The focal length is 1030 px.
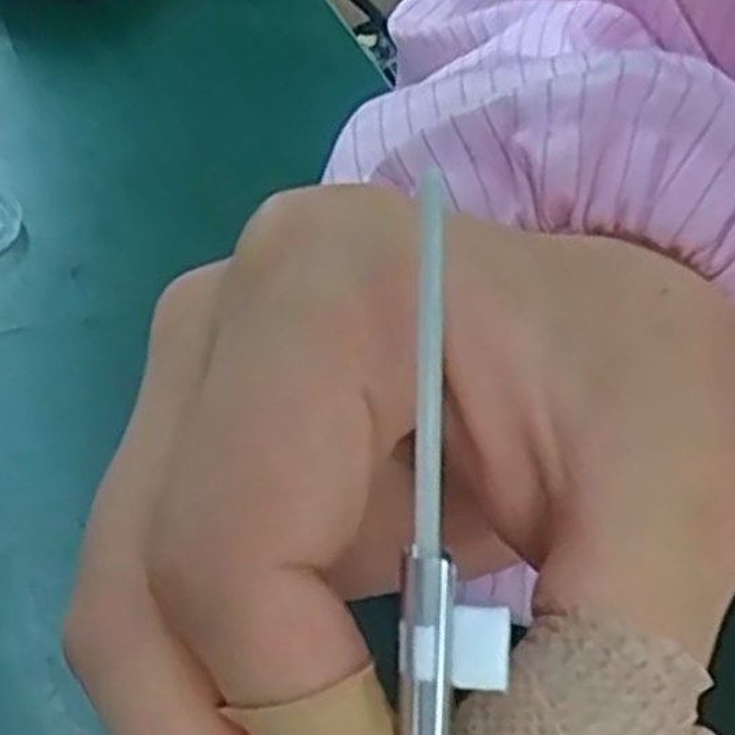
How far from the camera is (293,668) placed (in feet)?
0.33

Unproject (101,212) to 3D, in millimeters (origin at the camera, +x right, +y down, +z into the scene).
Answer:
(-95, -55, 365)

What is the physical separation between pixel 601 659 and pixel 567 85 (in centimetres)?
10.6

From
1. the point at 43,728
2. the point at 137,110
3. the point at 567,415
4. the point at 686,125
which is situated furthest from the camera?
the point at 137,110

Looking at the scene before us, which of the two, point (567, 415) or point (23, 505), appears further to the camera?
point (23, 505)

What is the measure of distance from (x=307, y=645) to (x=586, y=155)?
10.7cm

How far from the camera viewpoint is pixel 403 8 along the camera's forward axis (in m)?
0.35

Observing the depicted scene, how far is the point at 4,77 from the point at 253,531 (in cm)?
37.3

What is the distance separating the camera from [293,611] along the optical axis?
0.327ft

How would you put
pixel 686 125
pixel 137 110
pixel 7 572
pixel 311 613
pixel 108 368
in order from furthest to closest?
pixel 137 110
pixel 108 368
pixel 7 572
pixel 686 125
pixel 311 613

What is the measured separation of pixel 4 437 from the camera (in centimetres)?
29.4

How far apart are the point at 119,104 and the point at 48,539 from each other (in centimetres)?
20.9

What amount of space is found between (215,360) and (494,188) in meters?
0.08

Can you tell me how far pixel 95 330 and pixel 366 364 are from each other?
23.4 cm

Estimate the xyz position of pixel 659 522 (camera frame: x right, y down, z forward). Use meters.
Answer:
(0.032, 0.017, 0.116)

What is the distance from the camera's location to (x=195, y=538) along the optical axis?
0.10 m

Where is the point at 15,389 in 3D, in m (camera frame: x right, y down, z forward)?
(-0.108, 0.006, 0.307)

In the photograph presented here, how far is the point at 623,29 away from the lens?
289 millimetres

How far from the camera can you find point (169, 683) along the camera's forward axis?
0.11 m

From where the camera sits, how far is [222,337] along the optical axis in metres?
0.12

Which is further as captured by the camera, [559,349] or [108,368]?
[108,368]

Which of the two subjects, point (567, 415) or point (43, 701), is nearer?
point (567, 415)

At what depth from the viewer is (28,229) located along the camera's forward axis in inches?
13.85
